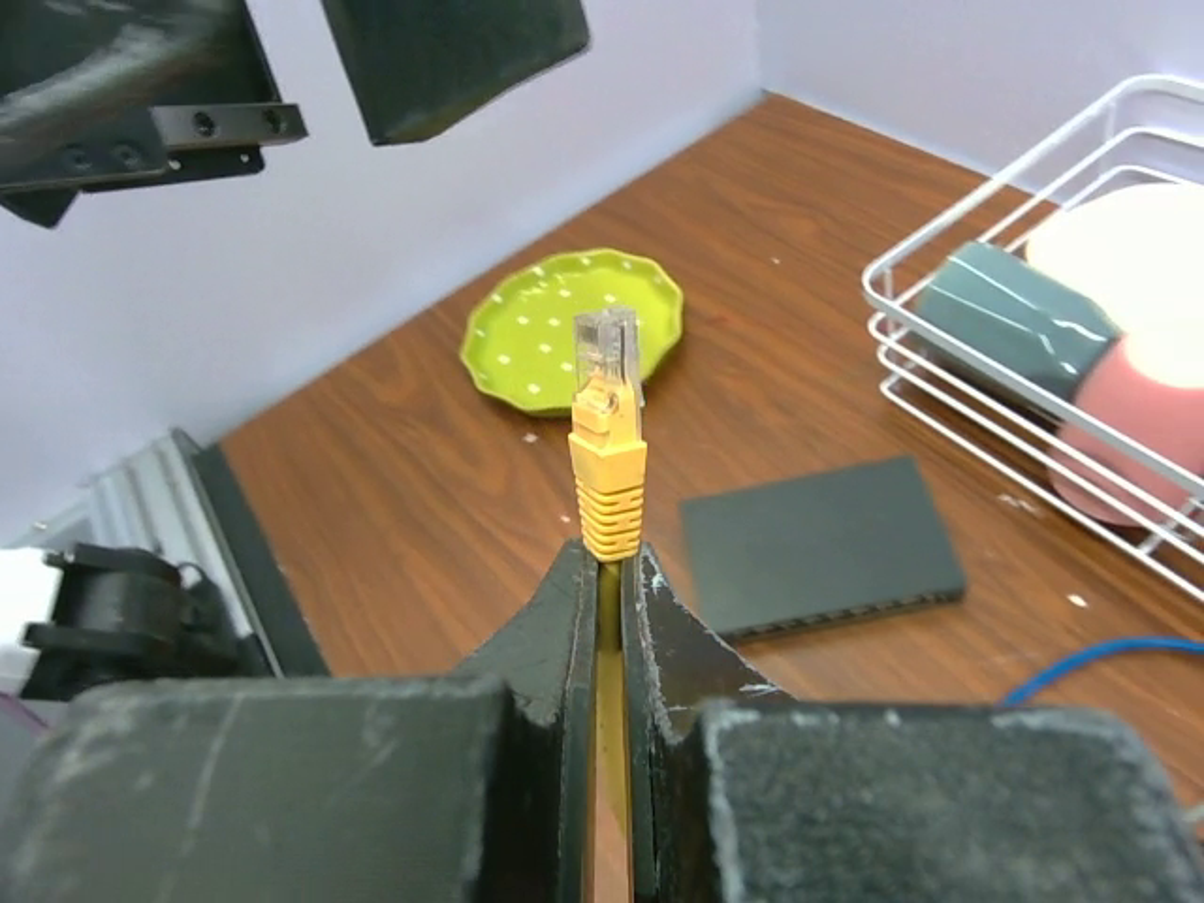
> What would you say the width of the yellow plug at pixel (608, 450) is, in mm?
12
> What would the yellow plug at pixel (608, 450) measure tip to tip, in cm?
4.3
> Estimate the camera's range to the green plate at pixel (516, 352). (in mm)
651
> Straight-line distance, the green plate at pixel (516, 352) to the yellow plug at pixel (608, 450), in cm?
54.4
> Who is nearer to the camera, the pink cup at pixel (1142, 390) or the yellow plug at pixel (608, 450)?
yellow plug
